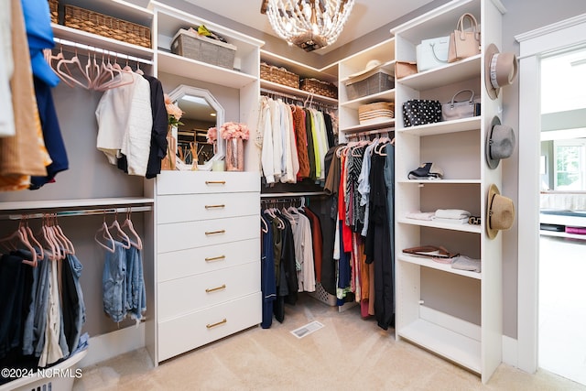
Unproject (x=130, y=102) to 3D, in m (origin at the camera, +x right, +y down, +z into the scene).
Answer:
(-0.99, -0.57, 1.80)

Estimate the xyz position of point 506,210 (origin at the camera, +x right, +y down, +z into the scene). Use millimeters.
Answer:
(1285, 88, 1771)

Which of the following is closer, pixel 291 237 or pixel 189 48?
pixel 189 48

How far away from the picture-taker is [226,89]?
264 centimetres

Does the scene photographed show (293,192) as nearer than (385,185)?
No

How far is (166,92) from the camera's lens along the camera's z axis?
91.0 inches

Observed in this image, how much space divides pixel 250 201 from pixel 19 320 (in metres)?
1.47

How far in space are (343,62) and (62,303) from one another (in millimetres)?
2763

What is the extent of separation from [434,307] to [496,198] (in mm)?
1102

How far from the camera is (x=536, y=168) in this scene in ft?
6.18

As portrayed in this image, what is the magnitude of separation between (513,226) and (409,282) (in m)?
0.84

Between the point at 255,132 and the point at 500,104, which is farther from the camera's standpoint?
the point at 255,132

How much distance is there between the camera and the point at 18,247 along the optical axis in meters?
1.78

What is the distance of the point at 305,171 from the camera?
2617mm

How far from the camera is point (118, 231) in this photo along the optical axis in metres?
2.01

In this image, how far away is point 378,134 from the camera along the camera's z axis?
8.89ft

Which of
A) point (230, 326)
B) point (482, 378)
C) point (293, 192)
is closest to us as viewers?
point (482, 378)

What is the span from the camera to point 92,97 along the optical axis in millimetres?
2018

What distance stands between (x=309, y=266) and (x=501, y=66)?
2002 mm

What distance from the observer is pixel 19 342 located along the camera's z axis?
145cm

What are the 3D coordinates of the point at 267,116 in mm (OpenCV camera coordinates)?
(-208, -650, 2434)

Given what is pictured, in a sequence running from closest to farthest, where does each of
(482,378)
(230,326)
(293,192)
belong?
(482,378) < (230,326) < (293,192)

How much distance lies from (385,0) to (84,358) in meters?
3.46
